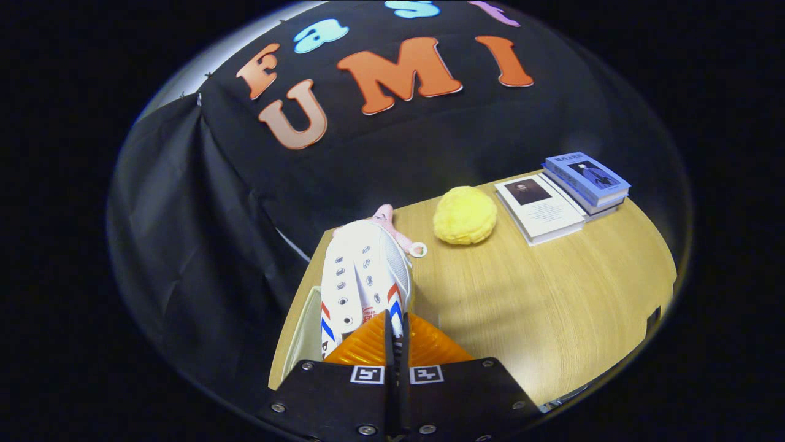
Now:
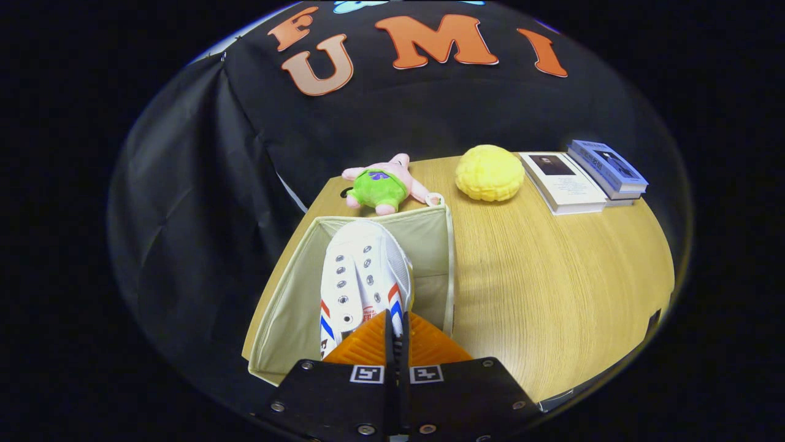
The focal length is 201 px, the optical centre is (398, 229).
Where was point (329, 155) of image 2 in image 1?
[320, 207]
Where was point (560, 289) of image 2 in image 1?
[536, 318]
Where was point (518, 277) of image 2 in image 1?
[495, 313]
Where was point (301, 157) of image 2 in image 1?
[295, 210]
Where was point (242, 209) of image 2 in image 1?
[248, 262]
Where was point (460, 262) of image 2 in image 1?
[442, 305]
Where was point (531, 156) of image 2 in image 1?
[506, 185]
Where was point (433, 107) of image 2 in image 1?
[407, 151]
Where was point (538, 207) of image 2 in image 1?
[514, 241]
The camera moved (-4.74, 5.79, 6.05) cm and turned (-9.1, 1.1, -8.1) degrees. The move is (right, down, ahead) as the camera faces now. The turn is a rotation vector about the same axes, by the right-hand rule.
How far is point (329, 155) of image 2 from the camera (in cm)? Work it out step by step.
Same point in image 1: (320, 207)
Lens distortion: too large to triangulate
Depth by eye ≈ 77.2 cm
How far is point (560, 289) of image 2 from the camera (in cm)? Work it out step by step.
Same point in image 1: (536, 318)
Lens distortion: too large to triangulate
Depth by eye ≈ 23.4 cm
